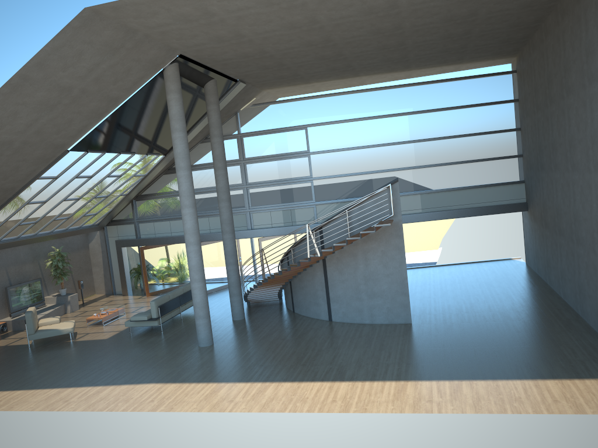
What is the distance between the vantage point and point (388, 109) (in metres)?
17.8

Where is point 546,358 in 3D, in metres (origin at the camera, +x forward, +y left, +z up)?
(9.73, -4.66, -2.53)

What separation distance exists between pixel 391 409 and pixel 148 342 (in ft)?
25.5

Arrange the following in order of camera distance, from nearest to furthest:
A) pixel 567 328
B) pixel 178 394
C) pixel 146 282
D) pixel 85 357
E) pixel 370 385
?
1. pixel 370 385
2. pixel 178 394
3. pixel 567 328
4. pixel 85 357
5. pixel 146 282

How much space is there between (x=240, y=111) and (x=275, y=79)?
8.57 feet

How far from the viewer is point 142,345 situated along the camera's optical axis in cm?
1355

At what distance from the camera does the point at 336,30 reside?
11.8 metres

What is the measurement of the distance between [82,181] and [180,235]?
485 cm

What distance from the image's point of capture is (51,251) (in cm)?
1968

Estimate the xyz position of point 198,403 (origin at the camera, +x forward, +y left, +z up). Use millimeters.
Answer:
(9430, 1834, -3270)

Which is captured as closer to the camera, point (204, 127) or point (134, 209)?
point (204, 127)

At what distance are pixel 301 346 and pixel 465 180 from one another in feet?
30.2

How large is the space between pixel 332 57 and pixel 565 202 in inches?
280

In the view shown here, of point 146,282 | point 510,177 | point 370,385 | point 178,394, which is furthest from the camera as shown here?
point 146,282

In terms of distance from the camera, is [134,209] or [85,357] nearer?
[85,357]

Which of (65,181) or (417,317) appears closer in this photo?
(417,317)

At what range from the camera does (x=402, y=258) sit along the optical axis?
12767mm

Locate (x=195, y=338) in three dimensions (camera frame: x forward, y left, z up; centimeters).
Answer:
(1366, 273, -303)

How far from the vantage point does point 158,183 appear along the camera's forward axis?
1997 cm

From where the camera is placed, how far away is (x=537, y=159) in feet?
50.1

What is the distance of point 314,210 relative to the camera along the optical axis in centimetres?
1839

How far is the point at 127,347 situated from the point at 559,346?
10.2 meters

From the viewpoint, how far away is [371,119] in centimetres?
1786
